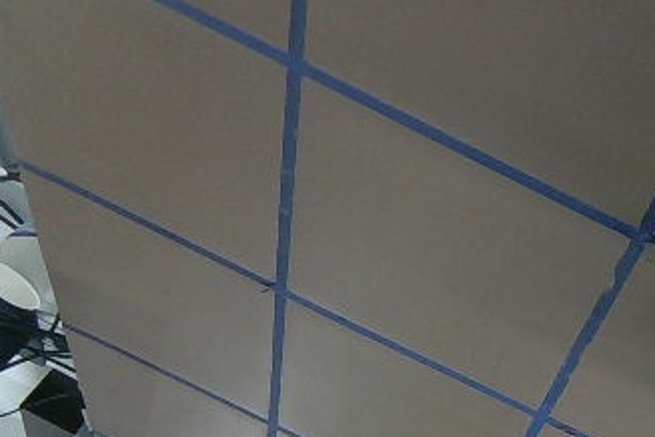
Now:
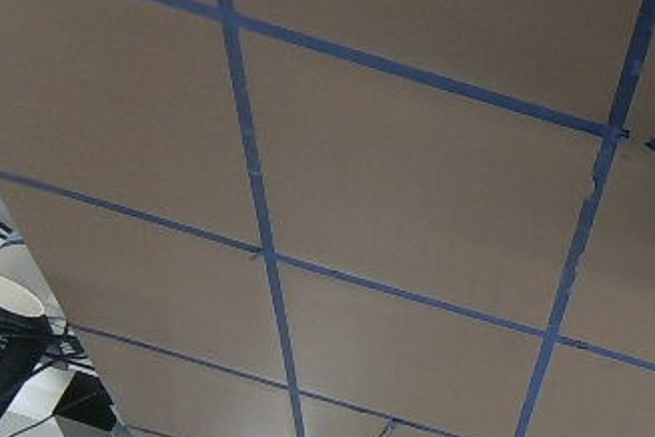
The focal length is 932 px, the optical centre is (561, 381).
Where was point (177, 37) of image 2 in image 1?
[240, 72]
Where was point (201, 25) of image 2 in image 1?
[266, 65]
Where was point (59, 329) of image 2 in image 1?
[46, 325]
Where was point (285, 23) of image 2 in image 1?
[349, 79]
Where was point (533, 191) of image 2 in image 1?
[554, 276]
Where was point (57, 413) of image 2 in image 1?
[24, 408]
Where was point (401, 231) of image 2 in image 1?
[416, 291]
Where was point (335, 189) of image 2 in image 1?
[361, 241]
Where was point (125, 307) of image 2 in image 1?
[122, 316]
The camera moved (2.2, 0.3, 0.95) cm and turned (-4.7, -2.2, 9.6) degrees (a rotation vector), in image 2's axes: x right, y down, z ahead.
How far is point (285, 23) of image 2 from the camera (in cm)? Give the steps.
In image 1: (349, 79)
Lens distortion: small
With the camera's turn undone = (349, 79) rotated by (4.7, 2.2, -9.6) degrees = (326, 34)
Parallax in x = 326 - 285 = 41 px
Pixels from centre = 326 - 561 = -235 px
Depth = (focal length * move right - pixels from centre * move ahead) / parallax = (932 * 2.2 - (-235) * 0.95) / 41 = (2050.4 - (-223.25)) / 41 = 2273.65 / 41 = 55.5 cm
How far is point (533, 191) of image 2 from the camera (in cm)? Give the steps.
In image 1: (554, 276)
Lens distortion: small
With the camera's turn undone = (554, 276) rotated by (4.7, 2.2, -9.6) degrees = (566, 198)
Parallax in x = 566 - 533 = 33 px
Pixels from centre = 566 - 561 = 5 px
Depth = (focal length * move right - pixels from centre * move ahead) / parallax = (932 * 2.2 - 5 * 0.95) / 33 = (2050.4 - 4.75) / 33 = 2045.65 / 33 = 62.0 cm
